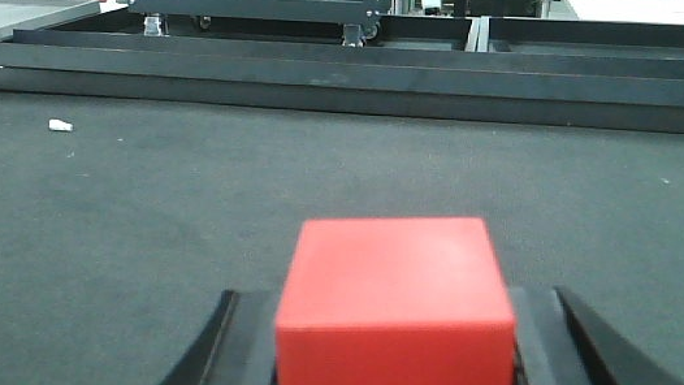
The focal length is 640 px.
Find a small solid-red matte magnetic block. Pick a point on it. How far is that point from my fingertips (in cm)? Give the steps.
Where the fingertips would meet: at (387, 316), depth ≈ 12.0 cm
Small solid-red matte magnetic block: at (394, 354), depth ≈ 9.8 cm
Ahead = object depth − fingertip depth = 9.8 − 12.0 = -2.2 cm
Right of the fingertips ≈ 0.1 cm
Down from the fingertips ≈ 0.0 cm
Total distance = √(ahead² + right² + down²) = √((-2.2)² + 0.1² + 0.0²) = 2.2 cm
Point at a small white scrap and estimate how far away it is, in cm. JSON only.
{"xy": [60, 126], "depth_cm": 91.1}
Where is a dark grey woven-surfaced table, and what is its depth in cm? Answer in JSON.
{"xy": [646, 203], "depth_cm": 72.0}
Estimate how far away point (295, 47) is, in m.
1.228
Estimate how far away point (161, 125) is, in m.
0.931
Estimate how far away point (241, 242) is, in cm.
63.2
